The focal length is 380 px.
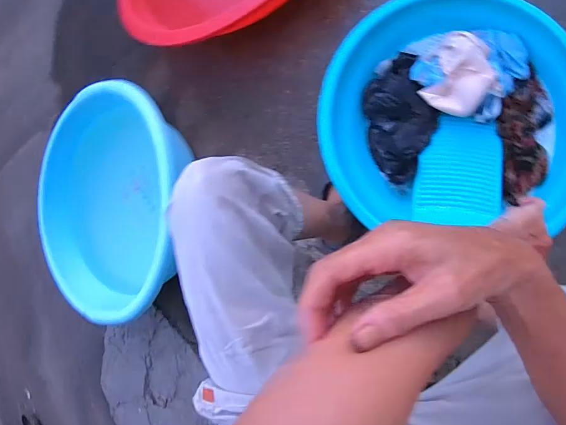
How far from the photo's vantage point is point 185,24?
76.9 cm

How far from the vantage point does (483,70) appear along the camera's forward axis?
1.844 feet

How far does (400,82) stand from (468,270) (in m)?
0.56

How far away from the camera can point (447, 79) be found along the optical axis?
0.60 meters

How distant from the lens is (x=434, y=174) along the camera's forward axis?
0.62 meters

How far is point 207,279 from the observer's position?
1.343 feet

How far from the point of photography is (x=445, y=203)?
60.0cm

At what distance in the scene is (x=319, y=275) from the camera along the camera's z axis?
208 mm

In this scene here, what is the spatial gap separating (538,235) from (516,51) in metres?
0.39

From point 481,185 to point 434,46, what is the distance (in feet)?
0.94

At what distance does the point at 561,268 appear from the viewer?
2.036 ft

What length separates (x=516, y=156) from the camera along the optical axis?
0.59 metres

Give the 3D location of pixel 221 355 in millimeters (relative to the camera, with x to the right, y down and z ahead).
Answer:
(-79, 168, 432)

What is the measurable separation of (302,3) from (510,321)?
0.86 m

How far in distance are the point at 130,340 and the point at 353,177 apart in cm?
81.5

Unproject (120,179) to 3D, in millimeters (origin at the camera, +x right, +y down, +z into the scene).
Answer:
(-418, -81, 910)

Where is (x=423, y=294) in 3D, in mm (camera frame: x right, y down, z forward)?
(75, 45, 193)
